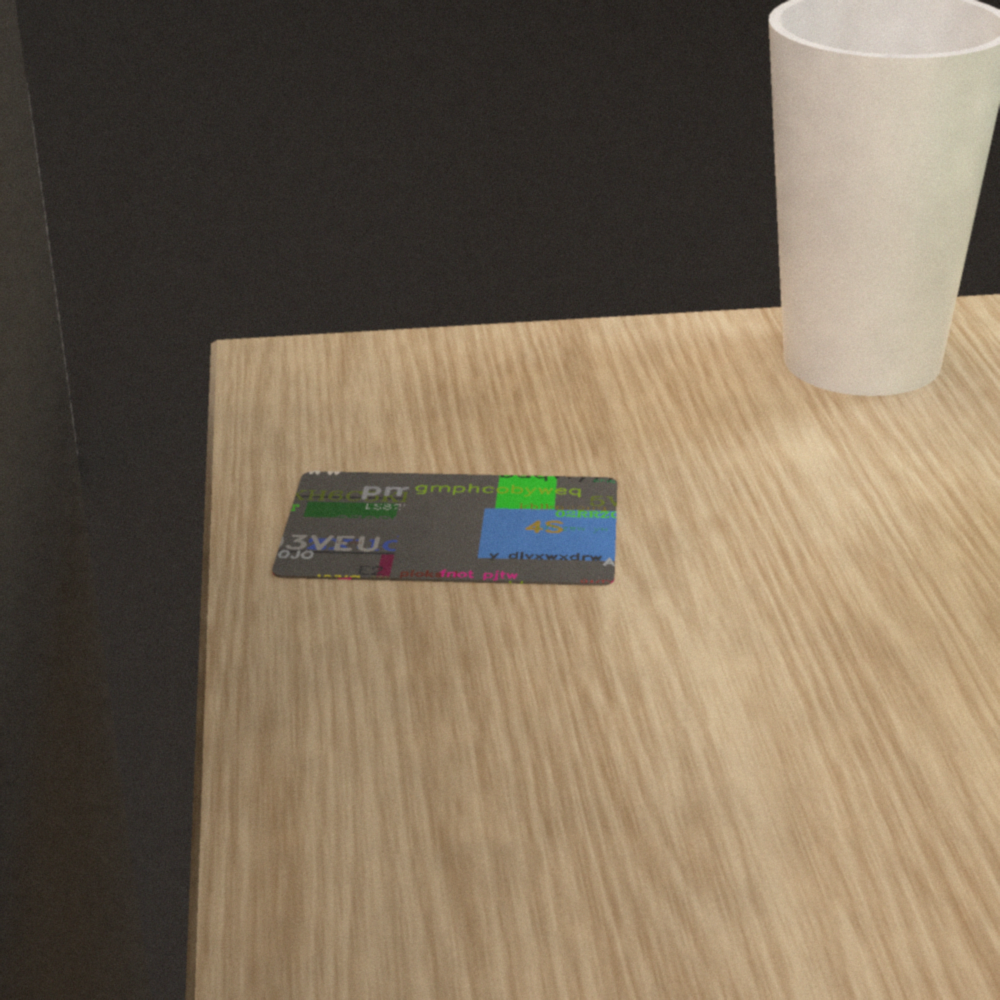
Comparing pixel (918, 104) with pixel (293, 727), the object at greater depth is pixel (918, 104).
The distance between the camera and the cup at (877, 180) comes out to 53.7 cm.
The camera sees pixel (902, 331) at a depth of 56.5 cm.
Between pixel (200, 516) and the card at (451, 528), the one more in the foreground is the card at (451, 528).
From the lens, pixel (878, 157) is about 53.4 cm away.
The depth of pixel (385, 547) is 50.4 cm.
